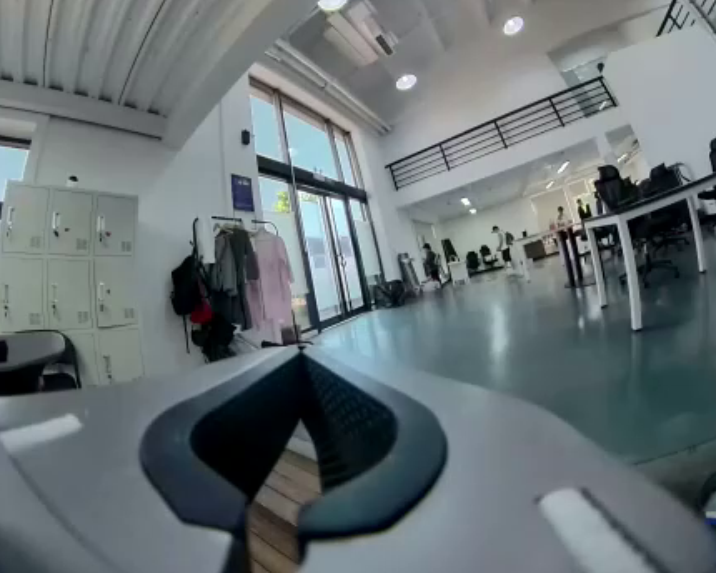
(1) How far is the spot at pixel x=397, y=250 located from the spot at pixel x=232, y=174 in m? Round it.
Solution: approx. 4.7 m
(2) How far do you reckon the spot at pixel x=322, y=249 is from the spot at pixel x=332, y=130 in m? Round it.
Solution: approx. 3.3 m
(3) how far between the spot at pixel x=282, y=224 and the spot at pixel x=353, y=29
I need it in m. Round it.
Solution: approx. 4.1 m
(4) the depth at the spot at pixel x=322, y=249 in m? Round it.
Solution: approx. 4.3 m
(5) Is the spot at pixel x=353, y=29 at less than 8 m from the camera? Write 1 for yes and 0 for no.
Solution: 1
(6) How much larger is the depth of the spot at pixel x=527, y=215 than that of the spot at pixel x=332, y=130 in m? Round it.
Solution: approx. 1.4 m
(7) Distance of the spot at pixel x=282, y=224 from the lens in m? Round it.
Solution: approx. 3.6 m
